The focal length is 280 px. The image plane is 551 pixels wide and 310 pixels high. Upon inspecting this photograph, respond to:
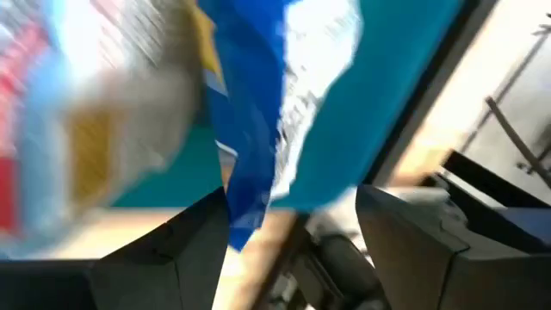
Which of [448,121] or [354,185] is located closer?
[354,185]

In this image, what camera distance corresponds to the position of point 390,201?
0.093m

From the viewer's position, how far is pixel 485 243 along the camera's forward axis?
65mm

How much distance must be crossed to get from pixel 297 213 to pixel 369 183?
0.238 ft

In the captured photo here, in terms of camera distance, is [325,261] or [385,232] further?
[325,261]

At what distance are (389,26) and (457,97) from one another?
0.528 ft

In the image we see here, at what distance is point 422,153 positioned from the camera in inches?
11.77

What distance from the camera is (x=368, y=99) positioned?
171 mm

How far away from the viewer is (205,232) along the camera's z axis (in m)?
0.077

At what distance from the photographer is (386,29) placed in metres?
0.166

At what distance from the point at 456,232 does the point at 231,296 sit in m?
0.275

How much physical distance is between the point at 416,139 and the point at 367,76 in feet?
0.465

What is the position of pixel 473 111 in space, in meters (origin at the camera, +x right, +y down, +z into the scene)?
(0.217, -0.045, 0.301)

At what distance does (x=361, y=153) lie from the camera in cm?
17.0

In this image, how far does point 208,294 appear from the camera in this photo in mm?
82

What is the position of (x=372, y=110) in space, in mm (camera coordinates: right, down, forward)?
(59, -26, 168)

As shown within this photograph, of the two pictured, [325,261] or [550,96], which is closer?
[325,261]
